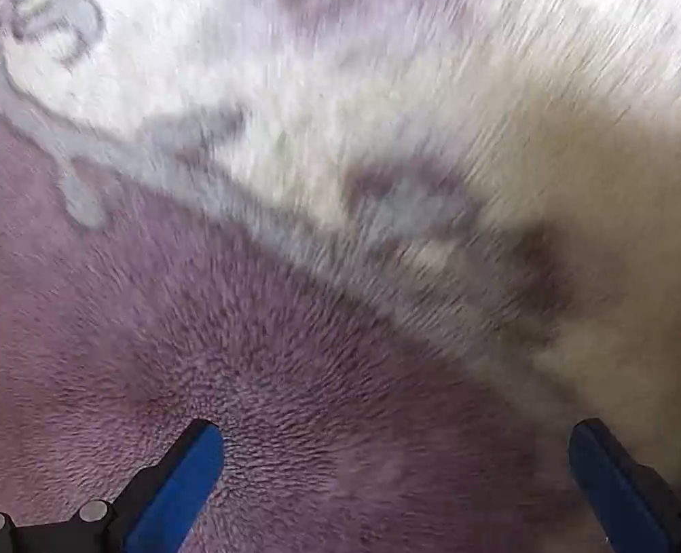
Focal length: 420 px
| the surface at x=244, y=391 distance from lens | 0.141 m |
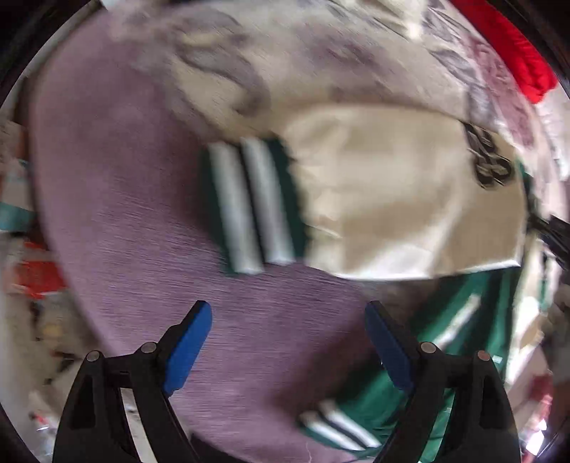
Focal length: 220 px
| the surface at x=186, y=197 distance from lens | 0.186 m |
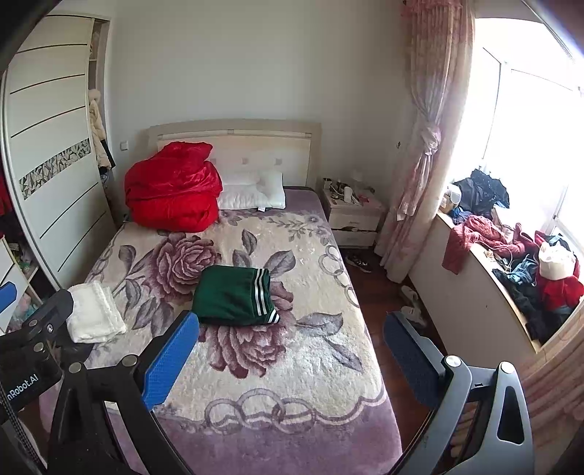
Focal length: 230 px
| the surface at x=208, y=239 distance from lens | 1.489 m |
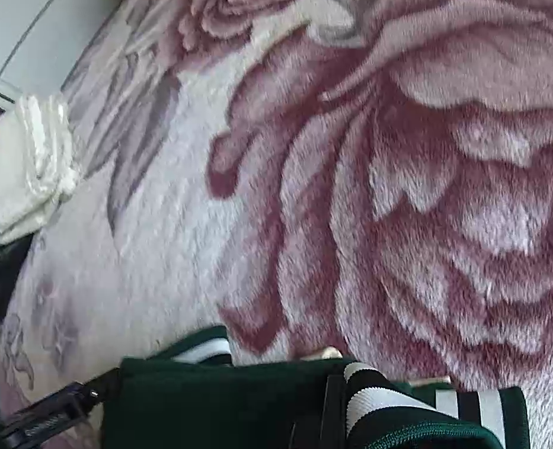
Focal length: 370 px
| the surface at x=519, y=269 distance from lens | 0.188 m |
